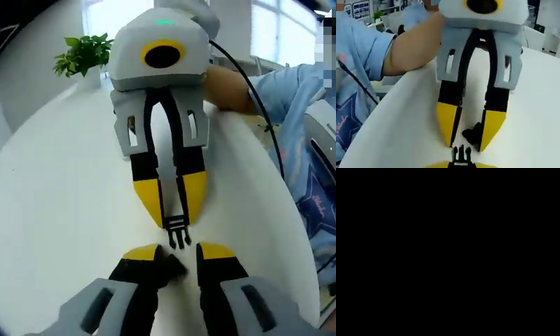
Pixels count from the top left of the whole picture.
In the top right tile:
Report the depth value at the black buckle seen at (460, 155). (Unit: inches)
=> approximately 4.6 in
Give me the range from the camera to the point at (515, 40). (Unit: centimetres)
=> approximately 9.7 cm
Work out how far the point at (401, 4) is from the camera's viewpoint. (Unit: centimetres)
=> approximately 368.1 cm
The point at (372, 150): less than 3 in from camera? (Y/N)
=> N
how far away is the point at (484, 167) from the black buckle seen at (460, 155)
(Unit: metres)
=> approximately 0.039 m
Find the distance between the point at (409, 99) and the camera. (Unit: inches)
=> approximately 8.0 in
